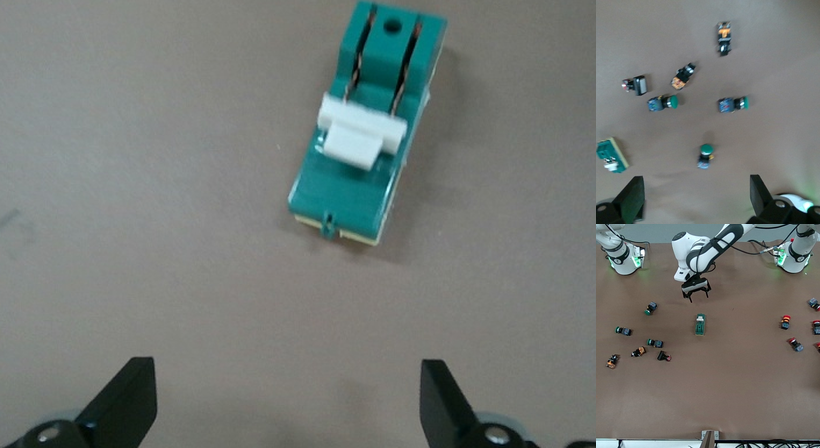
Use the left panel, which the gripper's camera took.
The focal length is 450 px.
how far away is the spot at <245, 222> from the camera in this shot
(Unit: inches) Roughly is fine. 9 in.
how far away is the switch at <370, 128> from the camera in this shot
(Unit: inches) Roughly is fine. 8 in.
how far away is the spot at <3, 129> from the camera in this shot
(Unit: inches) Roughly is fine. 11 in.
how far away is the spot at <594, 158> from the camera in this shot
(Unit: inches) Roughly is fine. 9 in.
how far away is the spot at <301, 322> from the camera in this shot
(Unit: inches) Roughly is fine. 9 in.
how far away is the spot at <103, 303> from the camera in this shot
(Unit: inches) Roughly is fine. 9 in.
